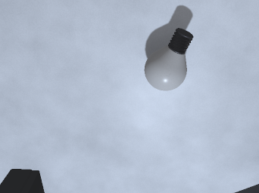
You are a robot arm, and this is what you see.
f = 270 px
Work out how far the bulb at (169, 62) is from pixel (62, 78).
[a] 4.9 centimetres
[b] 9.8 centimetres
[b]
How far away does pixel (175, 53) sit from the point where this was shot?
[a] 18.7 centimetres
[b] 29.5 centimetres
[a]
What is the depth value of the bulb at (169, 62)?
[a] 10.1 centimetres
[b] 18.7 centimetres
[b]
Report the depth value at pixel (247, 136).
[a] 15.5 centimetres
[b] 25.0 centimetres
[b]
How far is pixel (247, 136) to pixel (73, 187)?
[a] 18.9 centimetres
[b] 71.7 centimetres
[c] 36.8 centimetres
[d] 139.8 centimetres
[a]
Given pixel (136, 42) and pixel (149, 129), return the one closer to the camera.
[a] pixel (149, 129)
[b] pixel (136, 42)
[b]
